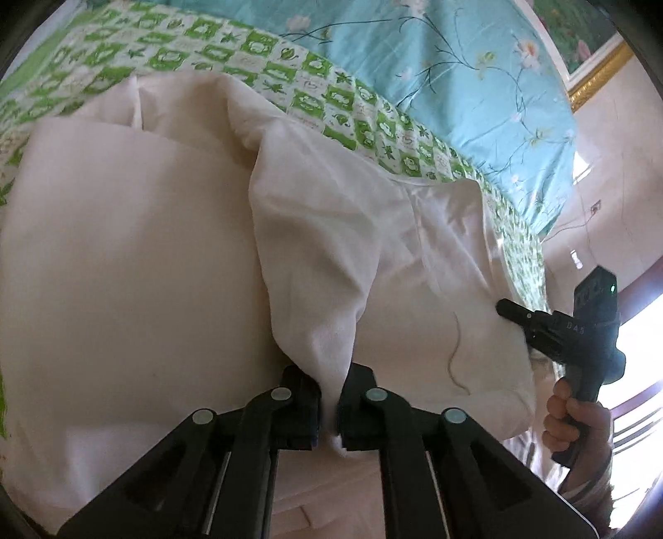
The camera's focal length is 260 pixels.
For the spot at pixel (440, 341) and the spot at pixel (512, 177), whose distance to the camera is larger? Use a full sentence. Between the spot at pixel (440, 341) and the spot at pixel (512, 177), the more distant from the lens is the spot at pixel (512, 177).
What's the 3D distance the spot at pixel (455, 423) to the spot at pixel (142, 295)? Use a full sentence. The spot at pixel (455, 423) and the spot at pixel (142, 295) are 0.124 metres apart.
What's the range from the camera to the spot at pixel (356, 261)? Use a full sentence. Judging by eye, the spot at pixel (356, 261) is 0.113 metres from the camera.
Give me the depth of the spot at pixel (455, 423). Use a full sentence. The spot at pixel (455, 423) sits 0.063 metres from the camera.
